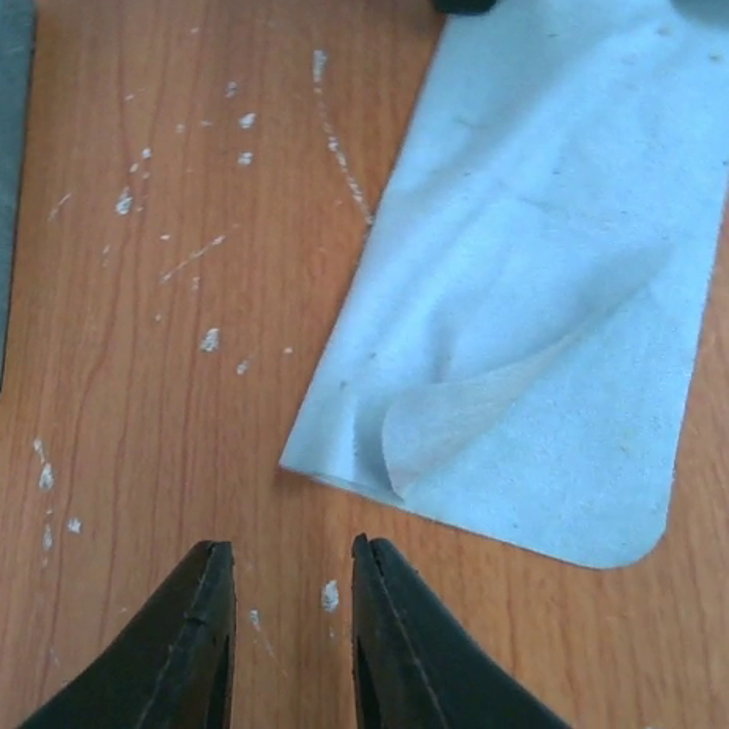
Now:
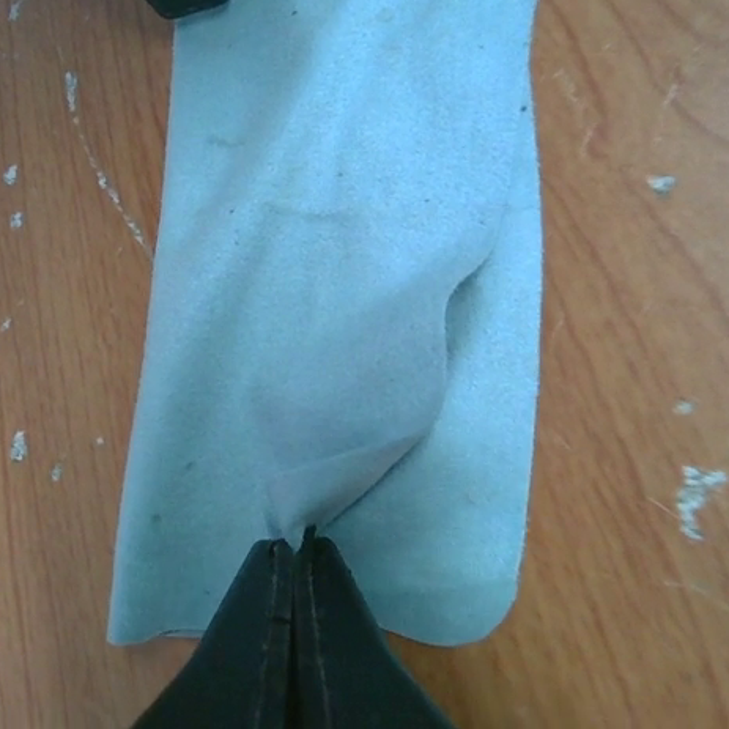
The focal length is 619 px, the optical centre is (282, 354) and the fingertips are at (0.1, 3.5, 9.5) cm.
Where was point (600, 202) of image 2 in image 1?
out of view
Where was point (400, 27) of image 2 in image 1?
[640, 72]
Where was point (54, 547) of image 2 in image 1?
[227, 425]
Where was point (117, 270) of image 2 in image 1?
[332, 218]
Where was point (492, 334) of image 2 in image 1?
[654, 331]
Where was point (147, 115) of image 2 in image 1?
[385, 101]
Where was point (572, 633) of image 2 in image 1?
[668, 571]
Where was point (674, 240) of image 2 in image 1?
out of view
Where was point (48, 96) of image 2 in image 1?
[295, 65]
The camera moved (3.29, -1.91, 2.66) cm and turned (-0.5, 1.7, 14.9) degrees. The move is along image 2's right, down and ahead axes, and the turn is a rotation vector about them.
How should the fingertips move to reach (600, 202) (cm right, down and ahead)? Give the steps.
In image 1: out of view, so can't triangulate
Estimated depth ≈ 9.0 cm
Right of the camera = (x − centre x) × depth / focal length = (600 − 282) × 9.0 / 619 = 4.6 cm
Down from the camera = (y − centre y) × depth / focal length = (202 − 354) × 9.0 / 619 = -2.2 cm
From the fingertips = (right, down, depth) − fingertips = (4.6, -2.2, 9.0) − (0.1, 3.5, 9.5) = (4.5, -5.7, -0.5) cm
If I closed now, would that point be between the fingertips? no
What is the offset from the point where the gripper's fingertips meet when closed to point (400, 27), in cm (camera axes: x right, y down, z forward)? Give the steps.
In image 1: (640, 72)
Lens distortion: small
Corrected for the turn = (640, 72) rotated by (0.5, -1.7, -14.9) degrees = (534, -10)
Disparity in x = 534 − 400 = 134 px
Pixels from centre = 534 − 282 = 252 px
Depth = (focal length × move right − pixels from centre × move ahead) / disparity = (619 × 3.29 − 252 × 2.66) / 134 = (2036.51 − 670.32) / 134 = 1366.19 / 134 = 10.2 cm
Right of the camera = (x − centre x) × depth / focal length = (400 − 282) × 10.2 / 619 = 1.9 cm
Down from the camera = (y − centre y) × depth / focal length = (27 − 354) × 10.2 / 619 = -5.4 cm
From the fingertips = (right, down, depth) − fingertips = (1.9, -5.4, 10.2) − (0.1, 3.5, 9.5) = (1.8, -8.9, 0.7) cm
If I closed now, would that point be between the fingertips? no
